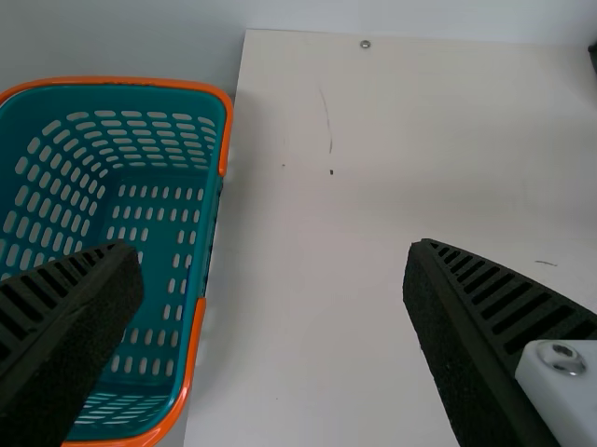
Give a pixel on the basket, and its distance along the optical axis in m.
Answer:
(227, 131), 0.382 m

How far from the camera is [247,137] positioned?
1.501ft

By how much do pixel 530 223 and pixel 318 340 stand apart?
0.28 meters

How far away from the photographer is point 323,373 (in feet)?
1.17

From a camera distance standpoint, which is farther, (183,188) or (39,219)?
(183,188)

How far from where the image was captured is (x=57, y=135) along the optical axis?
46.7 cm

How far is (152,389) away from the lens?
0.46 metres

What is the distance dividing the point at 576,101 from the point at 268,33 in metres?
0.43

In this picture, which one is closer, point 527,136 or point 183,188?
point 527,136

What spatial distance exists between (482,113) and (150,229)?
19.74 inches

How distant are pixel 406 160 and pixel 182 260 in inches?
13.62

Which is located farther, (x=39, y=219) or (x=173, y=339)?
(x=173, y=339)

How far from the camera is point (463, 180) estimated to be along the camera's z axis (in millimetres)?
437

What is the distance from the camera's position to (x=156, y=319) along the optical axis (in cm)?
50.8

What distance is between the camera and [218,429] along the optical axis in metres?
0.34

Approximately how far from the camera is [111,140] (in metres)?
0.52

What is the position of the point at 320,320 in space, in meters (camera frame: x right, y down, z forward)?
(0.023, 0.106, 0.375)

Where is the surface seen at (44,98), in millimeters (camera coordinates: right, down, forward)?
(-302, -142, 428)
